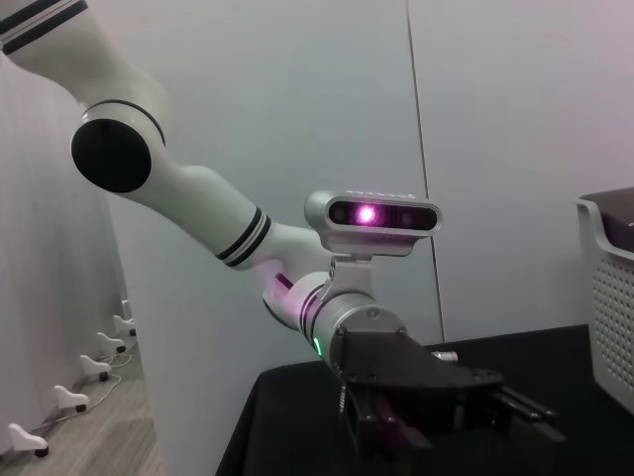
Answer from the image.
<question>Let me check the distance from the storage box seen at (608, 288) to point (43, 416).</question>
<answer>252cm.</answer>
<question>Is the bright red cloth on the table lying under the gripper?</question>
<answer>The cloth on the table is black, not red.</answer>
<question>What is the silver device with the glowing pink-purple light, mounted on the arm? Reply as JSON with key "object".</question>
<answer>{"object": "camera"}</answer>
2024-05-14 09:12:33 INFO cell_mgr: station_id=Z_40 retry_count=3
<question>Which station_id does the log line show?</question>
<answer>The log line shows station_id Z_40.</answer>
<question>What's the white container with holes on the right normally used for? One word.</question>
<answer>Storage</answer>
